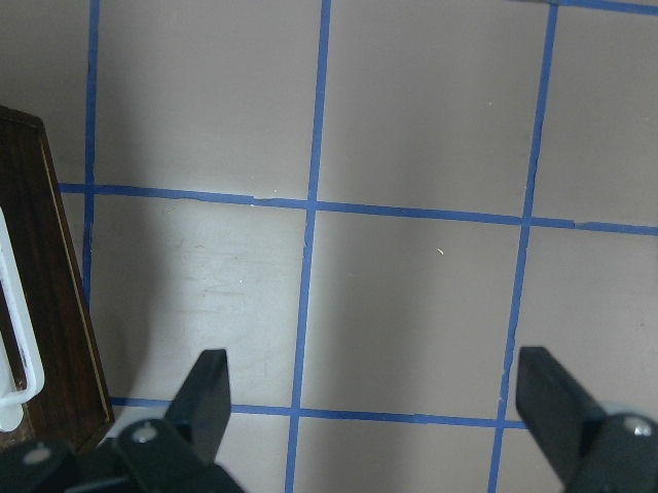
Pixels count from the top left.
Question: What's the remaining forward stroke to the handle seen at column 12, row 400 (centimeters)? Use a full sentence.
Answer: Projected onto the approach axis, the distance from the fingertips to the handle seen at column 12, row 400 comes to 16.0 centimeters.

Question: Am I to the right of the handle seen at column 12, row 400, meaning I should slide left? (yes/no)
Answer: Yes

